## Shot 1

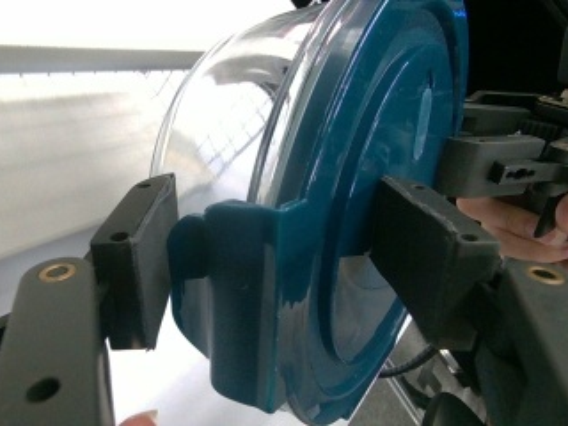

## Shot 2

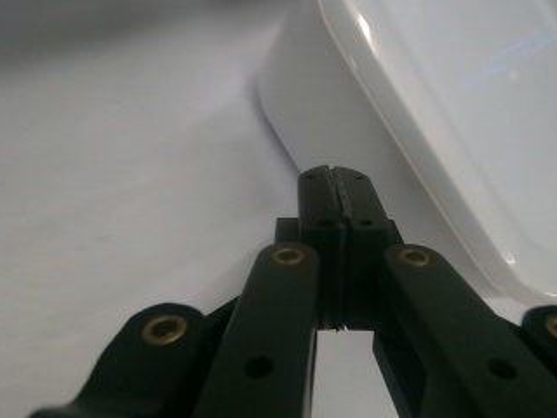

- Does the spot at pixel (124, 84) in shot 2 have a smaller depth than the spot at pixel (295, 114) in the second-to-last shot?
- no
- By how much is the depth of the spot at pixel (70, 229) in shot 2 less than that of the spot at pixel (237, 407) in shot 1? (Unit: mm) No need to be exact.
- 220mm
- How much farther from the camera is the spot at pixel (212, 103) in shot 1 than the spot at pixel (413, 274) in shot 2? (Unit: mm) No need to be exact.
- 62mm
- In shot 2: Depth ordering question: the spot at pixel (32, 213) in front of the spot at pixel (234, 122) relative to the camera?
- yes
